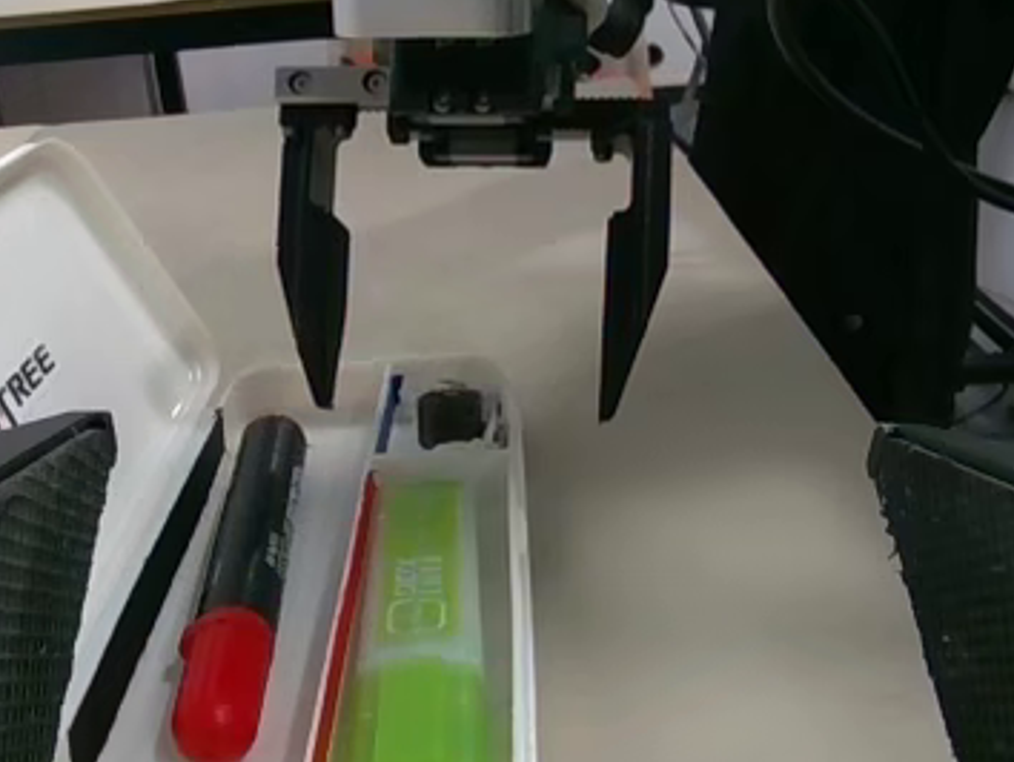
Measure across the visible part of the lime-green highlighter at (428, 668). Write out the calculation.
Physical span ≈ 2.6 cm
Opposite edges: (353, 668), (482, 668)
Span in the image = 482 − 353 = 129 px
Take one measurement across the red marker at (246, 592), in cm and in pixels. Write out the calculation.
Physical span ≈ 1.6 cm
Opposite edges: (205, 586), (279, 598)
Span in the image = √((279 − 205)² + (598 − 586)²) = 75 px
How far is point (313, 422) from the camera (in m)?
0.338
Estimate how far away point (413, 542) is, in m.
0.261
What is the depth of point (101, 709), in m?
0.225
